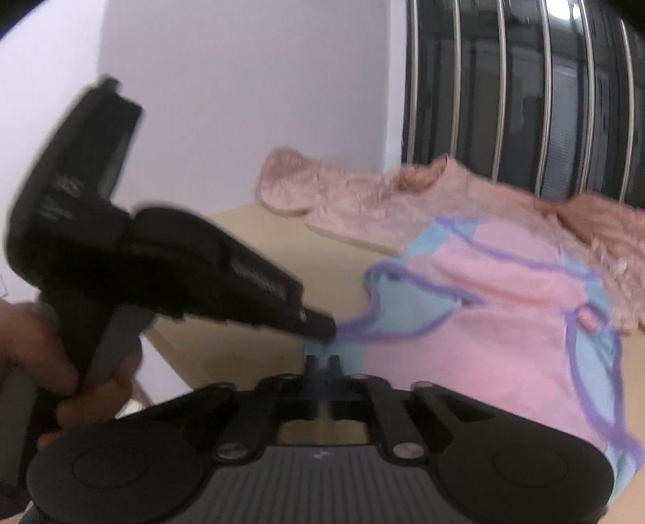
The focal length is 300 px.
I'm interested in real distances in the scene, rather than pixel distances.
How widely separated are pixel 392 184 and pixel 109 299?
62.8 centimetres

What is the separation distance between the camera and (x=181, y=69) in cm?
35.5

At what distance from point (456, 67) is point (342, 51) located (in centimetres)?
34.1

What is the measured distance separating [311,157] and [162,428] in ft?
2.418

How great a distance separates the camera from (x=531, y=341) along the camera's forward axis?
0.684ft

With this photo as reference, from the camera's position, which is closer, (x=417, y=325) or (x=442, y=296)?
(x=417, y=325)

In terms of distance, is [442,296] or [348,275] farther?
[348,275]

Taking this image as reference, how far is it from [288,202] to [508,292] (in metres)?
0.406

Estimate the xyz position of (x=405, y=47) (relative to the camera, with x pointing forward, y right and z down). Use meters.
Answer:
(0.737, 0.281, -0.832)

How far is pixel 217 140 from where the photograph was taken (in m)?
0.482

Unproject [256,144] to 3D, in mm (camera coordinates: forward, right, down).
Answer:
(557, -137, -304)

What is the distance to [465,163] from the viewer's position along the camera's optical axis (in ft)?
2.532

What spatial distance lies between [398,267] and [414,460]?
269 mm

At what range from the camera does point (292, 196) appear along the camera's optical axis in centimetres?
57.5

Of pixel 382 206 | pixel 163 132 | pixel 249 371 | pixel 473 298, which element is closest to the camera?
pixel 249 371

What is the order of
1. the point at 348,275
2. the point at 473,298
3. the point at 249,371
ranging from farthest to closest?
the point at 348,275
the point at 473,298
the point at 249,371

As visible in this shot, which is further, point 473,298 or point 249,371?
point 473,298

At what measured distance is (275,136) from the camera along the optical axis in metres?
0.584

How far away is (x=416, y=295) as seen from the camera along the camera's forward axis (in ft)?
0.881

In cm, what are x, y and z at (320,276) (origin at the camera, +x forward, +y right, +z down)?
(30.6, -0.2, -1.6)

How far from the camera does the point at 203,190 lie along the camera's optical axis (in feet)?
1.663

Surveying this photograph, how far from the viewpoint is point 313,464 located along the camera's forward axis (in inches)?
2.06

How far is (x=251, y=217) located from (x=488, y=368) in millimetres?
418
